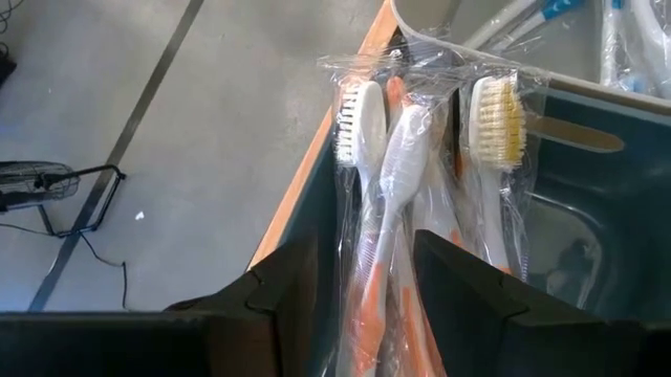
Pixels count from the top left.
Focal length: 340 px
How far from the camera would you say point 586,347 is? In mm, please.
42 mm
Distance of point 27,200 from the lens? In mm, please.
1161 mm
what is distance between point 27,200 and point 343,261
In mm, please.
1486 mm
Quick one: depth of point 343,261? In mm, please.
133 mm
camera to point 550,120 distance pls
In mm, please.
119 mm
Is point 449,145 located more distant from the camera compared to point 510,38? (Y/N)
N
